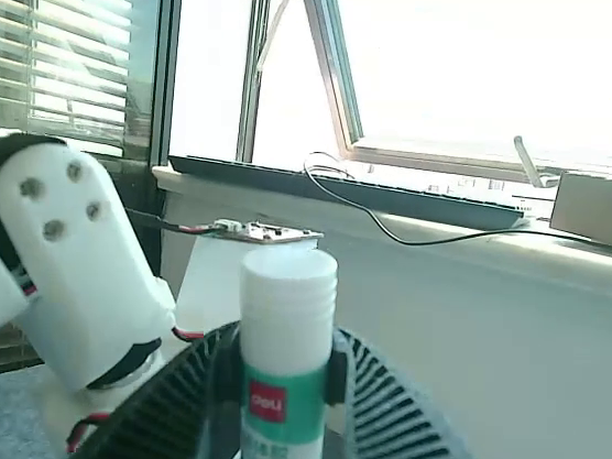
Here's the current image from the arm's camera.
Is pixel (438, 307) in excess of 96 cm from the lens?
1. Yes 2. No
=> 2
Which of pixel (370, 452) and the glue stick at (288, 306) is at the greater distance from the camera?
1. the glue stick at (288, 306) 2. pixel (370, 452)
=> 1
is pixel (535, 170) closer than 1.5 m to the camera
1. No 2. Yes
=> 2
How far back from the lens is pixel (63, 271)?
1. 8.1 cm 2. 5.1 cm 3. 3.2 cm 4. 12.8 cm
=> 4
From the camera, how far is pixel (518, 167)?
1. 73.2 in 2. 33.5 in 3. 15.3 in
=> 2
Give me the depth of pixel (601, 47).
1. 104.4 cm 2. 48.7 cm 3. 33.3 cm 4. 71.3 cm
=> 4
